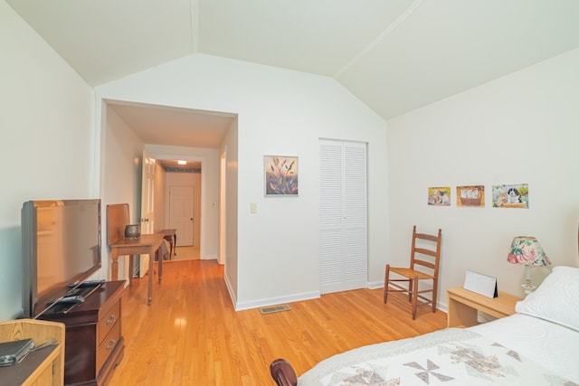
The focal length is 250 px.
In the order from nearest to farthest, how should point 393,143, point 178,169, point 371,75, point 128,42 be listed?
1. point 128,42
2. point 371,75
3. point 393,143
4. point 178,169

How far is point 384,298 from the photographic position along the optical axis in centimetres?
293

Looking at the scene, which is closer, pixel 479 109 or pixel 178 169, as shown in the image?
pixel 479 109

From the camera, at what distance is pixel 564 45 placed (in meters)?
1.82

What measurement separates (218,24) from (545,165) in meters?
2.99

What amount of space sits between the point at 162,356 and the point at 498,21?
363 cm

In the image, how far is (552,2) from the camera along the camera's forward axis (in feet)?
5.37

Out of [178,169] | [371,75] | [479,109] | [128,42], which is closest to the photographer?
[128,42]

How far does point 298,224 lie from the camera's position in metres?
3.03

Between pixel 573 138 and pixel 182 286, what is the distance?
4327 mm

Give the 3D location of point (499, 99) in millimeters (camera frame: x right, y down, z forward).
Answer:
(1909, -846, 2248)

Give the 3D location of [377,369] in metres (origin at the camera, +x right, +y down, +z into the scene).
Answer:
(0.36, 0.72, 1.02)

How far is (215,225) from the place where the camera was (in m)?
5.22

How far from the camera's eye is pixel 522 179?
82.6 inches

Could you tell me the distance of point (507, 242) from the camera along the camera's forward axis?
2211 mm

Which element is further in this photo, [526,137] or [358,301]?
[358,301]

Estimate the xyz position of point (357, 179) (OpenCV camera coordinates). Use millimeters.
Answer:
(948, -188, 3439)

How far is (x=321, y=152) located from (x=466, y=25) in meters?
1.79

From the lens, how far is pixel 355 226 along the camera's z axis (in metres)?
3.41

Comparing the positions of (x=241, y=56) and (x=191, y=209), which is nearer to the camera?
(x=241, y=56)

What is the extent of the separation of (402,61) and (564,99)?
1.31 meters

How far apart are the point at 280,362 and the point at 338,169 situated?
2.62 metres

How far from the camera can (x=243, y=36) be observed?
242cm
